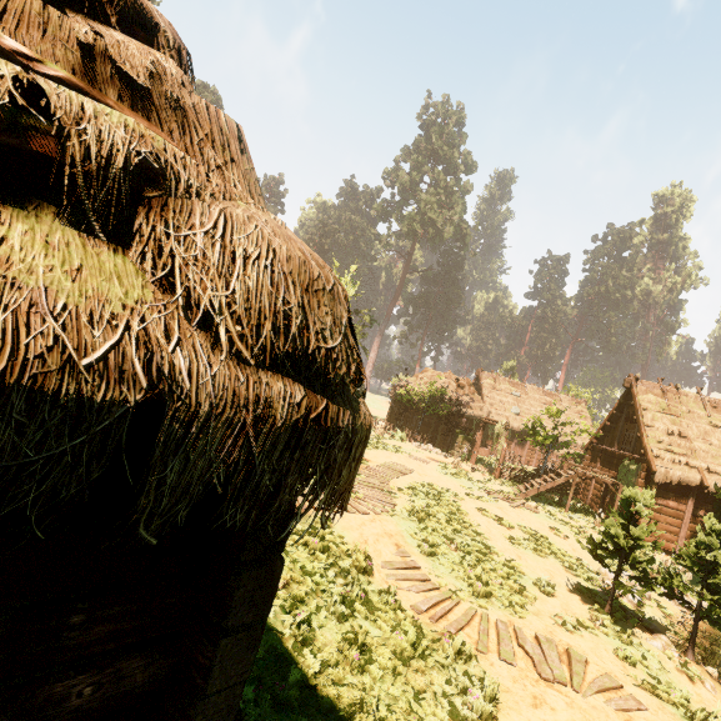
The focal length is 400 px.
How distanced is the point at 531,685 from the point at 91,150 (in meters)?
9.31

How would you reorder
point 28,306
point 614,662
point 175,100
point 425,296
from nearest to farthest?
point 28,306
point 175,100
point 614,662
point 425,296

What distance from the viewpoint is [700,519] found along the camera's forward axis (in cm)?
1713

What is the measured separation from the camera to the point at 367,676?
18.8ft

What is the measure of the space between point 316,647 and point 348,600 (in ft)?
5.56

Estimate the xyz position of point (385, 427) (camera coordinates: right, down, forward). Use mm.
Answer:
(2139, 5668, 33177)

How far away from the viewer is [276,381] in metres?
1.75

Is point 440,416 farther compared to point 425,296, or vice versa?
point 425,296

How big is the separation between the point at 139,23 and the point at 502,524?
16878mm

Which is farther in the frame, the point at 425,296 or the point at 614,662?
the point at 425,296

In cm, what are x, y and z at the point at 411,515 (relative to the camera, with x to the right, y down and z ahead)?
(171, 514, 1301)

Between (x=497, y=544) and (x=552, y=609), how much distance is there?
3.16 metres

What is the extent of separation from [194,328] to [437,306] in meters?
80.2

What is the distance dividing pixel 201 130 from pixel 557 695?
948cm

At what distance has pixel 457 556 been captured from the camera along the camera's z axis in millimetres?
11461

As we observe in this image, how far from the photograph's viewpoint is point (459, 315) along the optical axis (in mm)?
75114

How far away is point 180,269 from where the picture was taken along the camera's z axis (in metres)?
1.54

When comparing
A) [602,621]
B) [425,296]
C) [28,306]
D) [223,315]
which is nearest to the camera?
[28,306]

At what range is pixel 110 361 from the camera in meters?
1.23

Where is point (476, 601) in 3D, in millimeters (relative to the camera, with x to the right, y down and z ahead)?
(2780, 5754, 9244)

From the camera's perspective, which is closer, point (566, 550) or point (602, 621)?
point (602, 621)

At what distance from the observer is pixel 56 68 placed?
187 centimetres

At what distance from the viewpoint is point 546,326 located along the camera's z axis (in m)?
75.3
